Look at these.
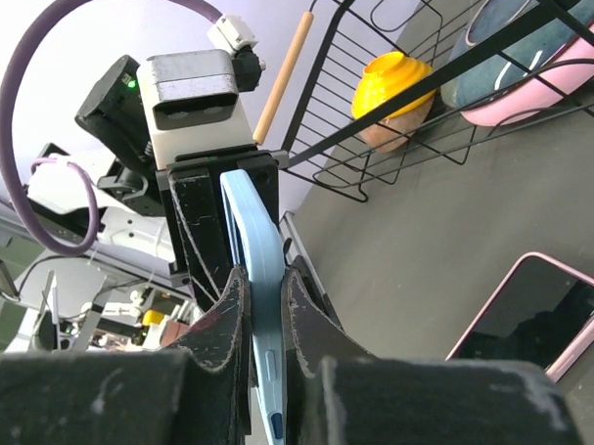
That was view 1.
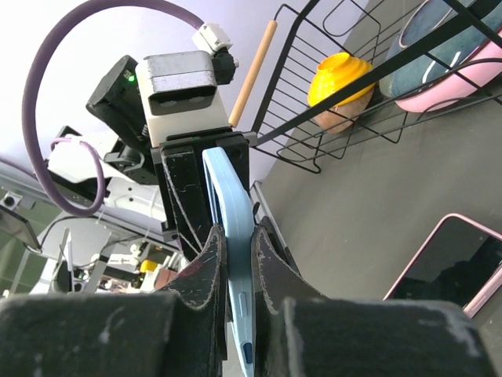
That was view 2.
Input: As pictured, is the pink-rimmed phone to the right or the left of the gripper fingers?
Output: right
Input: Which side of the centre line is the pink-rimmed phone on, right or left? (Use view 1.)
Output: right
